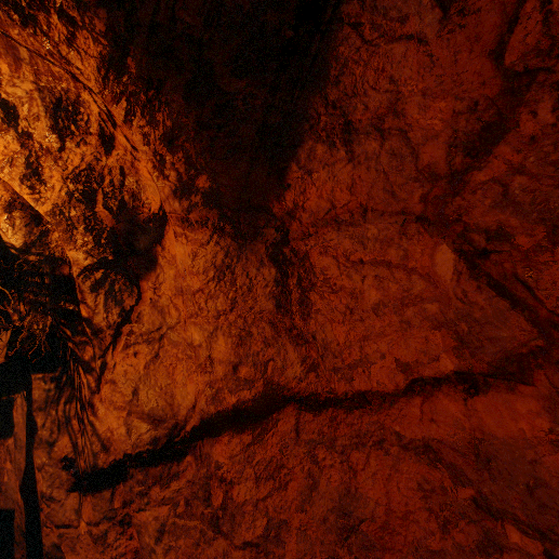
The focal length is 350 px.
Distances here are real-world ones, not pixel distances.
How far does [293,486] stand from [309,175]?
162 cm

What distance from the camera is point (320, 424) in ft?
5.89

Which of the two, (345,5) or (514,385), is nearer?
(514,385)

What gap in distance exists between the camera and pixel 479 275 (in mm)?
1420

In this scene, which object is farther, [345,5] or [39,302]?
[39,302]

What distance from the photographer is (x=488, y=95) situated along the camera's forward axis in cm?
145

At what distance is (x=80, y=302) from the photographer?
2292mm

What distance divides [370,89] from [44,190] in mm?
1974

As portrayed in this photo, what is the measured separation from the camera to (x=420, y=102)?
1.68 metres

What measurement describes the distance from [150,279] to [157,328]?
322mm

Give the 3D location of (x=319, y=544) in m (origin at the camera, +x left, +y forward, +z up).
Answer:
(-0.20, 1.73, -1.28)

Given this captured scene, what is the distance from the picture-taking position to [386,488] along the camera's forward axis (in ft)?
5.33

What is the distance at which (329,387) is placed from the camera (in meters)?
1.80

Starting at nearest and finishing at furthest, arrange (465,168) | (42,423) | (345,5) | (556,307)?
(556,307), (465,168), (345,5), (42,423)

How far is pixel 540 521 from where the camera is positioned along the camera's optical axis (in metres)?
1.27

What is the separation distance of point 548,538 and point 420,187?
1469 millimetres

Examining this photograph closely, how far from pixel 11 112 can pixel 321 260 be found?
78.1 inches

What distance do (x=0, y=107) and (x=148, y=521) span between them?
254cm

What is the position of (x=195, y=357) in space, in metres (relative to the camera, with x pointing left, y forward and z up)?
(0.49, 2.10, -0.45)

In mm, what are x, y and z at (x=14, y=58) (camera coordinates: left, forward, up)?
(1433, 1902, 1202)

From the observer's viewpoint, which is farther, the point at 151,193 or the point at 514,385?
the point at 151,193

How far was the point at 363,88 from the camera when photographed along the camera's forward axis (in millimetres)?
1777

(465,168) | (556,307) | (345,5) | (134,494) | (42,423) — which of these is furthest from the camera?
(42,423)
